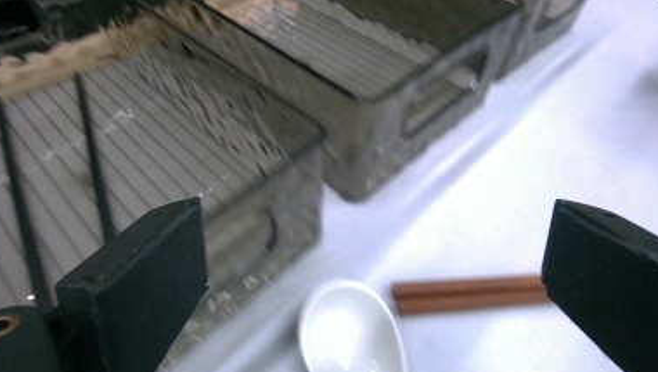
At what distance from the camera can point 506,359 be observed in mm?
170

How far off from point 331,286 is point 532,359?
10.1 cm

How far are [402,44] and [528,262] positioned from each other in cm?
21.7

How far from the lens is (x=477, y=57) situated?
22.7 centimetres

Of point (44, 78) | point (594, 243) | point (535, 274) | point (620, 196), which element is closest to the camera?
point (594, 243)

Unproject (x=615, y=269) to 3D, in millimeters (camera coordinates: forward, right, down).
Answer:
(68, 54, 16)

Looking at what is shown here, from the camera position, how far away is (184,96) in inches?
9.85

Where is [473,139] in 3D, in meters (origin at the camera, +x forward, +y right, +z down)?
(0.262, 0.102, -0.033)

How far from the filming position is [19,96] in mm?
280

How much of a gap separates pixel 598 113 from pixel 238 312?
0.975 ft

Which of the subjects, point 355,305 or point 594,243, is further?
point 355,305

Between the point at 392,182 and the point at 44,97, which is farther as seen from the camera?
the point at 44,97

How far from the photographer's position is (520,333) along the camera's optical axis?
0.178 metres

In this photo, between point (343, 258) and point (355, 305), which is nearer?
point (355, 305)

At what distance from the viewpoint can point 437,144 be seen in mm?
258

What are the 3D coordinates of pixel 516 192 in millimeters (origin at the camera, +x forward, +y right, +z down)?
(232, 118, 4)

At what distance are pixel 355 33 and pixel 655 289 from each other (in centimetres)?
33.0

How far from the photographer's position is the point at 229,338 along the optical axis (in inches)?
6.90

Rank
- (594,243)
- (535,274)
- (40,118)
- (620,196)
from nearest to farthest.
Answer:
(594,243) → (535,274) → (620,196) → (40,118)

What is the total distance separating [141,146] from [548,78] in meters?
0.321

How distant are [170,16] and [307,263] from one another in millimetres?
190

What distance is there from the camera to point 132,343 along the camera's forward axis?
2.54 inches

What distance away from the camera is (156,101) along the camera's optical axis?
0.280 m
